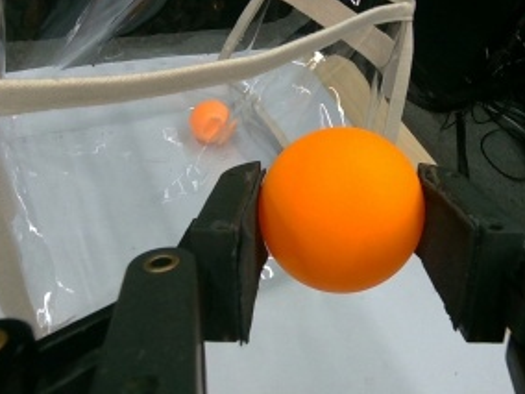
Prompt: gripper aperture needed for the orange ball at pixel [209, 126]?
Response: ~3.5 cm.

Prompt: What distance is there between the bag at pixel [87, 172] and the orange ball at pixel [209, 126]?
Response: ~11.1 cm.

